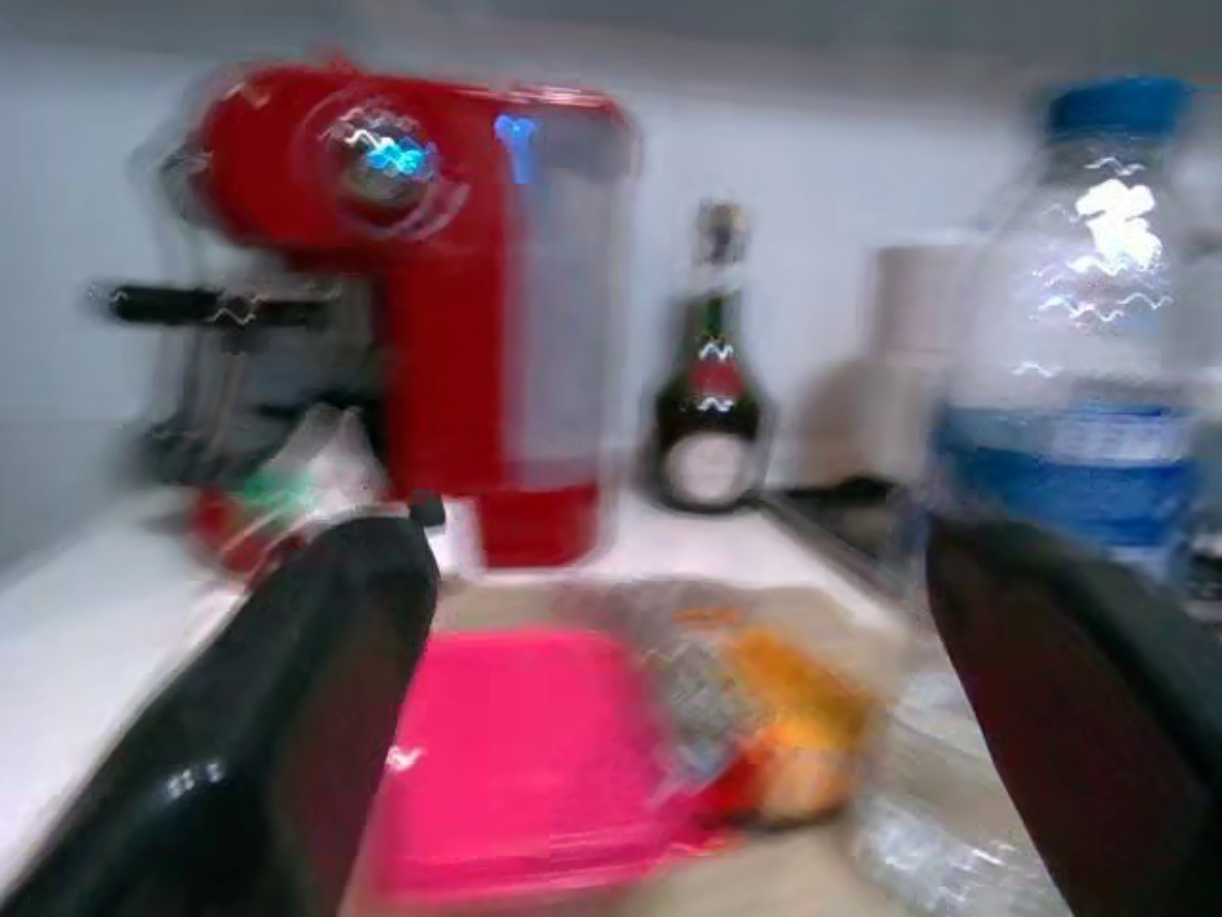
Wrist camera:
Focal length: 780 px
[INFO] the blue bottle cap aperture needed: 1.3 cm.
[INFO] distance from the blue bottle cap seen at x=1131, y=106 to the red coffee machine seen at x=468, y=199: 32.3 cm.
